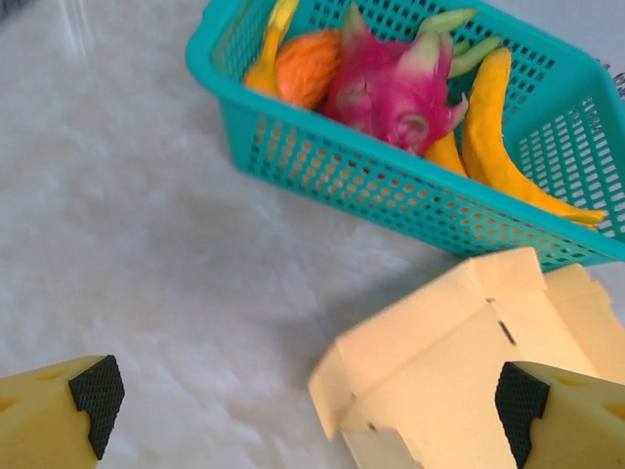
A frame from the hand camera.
[request] If I poke the basket at (562, 114) on its left side, will it slide toward the centre of the photo?
[reply] no
[request] Scanning sideways across the image, starting from which edge, right or left, would the basket at (562, 114) turn up later?
[reply] left
